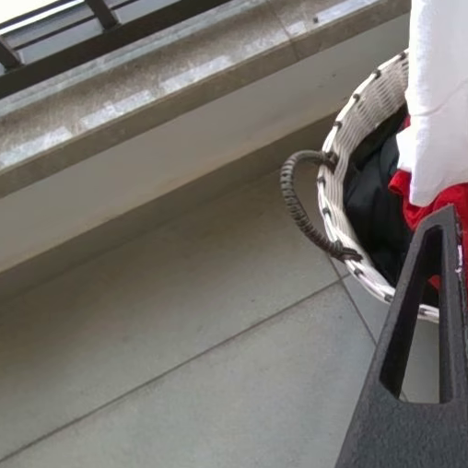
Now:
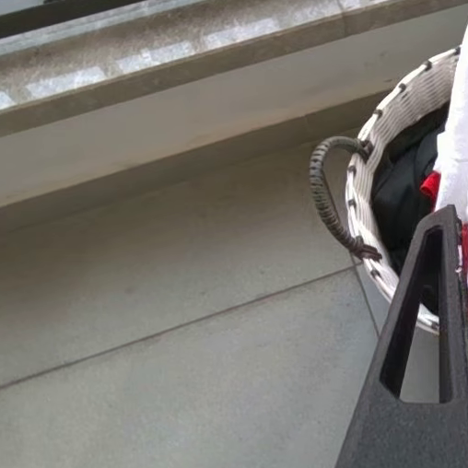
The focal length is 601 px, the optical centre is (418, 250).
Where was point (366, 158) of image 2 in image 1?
[333, 169]
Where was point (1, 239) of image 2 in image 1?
out of view
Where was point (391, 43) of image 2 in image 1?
[341, 62]
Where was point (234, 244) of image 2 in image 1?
[221, 278]
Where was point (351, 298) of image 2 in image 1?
[342, 311]
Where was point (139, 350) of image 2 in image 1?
[145, 394]
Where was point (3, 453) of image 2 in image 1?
out of view
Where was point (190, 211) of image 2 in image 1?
[173, 253]
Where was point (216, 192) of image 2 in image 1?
[196, 231]
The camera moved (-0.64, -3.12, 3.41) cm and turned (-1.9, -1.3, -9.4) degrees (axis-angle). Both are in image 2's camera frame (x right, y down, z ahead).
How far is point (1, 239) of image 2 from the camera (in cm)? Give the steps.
Match in image 1: out of view, so can't triangulate
Depth ≈ 101.0 cm
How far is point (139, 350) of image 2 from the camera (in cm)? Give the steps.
Match in image 1: (145, 394)
Lens distortion: small
Without the rotation = (145, 394) rotated by (1.9, 1.3, 9.4) degrees = (145, 327)
Shift in y = 327 − 350 = -23 px
Pixels from centre = 327 − 250 = 77 px
Depth = (focal length × move down − pixels from centre × move ahead) ÷ shift = (601 × (-3.12) − 77 × 3.41) ÷ (-23) = (-1875.12 − 262.57) ÷ (-23) = -2137.69 ÷ (-23) = 92.9 cm
